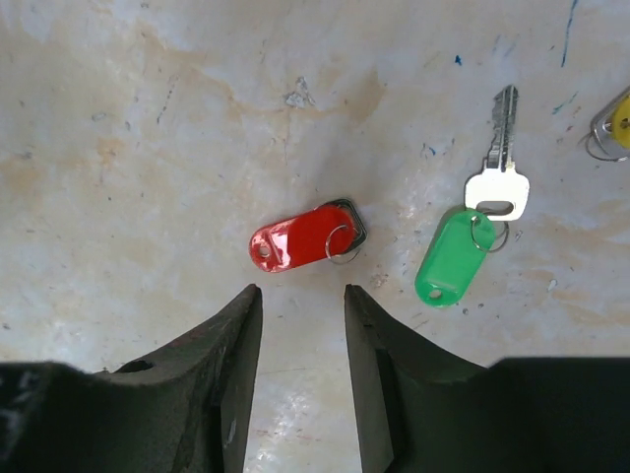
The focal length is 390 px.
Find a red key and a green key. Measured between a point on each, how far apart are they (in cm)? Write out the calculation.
Red key: pixel (289, 243), depth: about 17.2 cm
Green key: pixel (454, 258), depth: about 16.7 cm
Gap across the image: about 7.2 cm
Depth gap = 17.2 - 16.7 = 0.5 cm
Distance = sqrt(gap across the image^2 + depth gap^2) = sqrt(7.2^2 + 0.5^2) = 7.2 cm
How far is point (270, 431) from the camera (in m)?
0.220
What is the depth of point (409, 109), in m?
0.152
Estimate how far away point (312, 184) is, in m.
0.166
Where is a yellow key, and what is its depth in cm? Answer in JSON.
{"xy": [620, 123], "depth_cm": 14.3}
